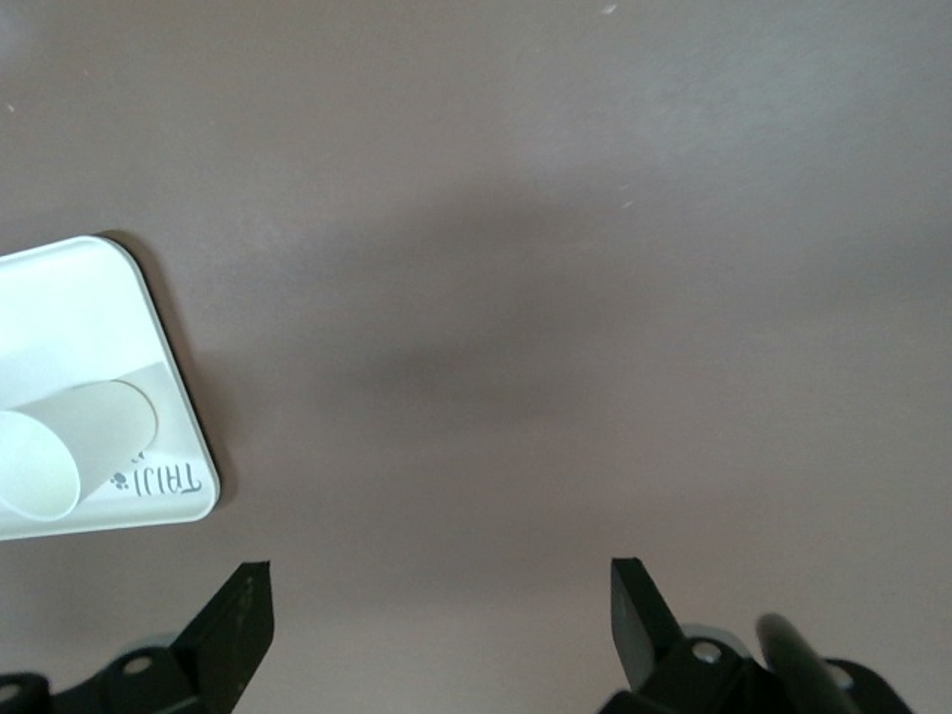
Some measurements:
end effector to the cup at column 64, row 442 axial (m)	0.186
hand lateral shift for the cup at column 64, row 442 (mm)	left 240
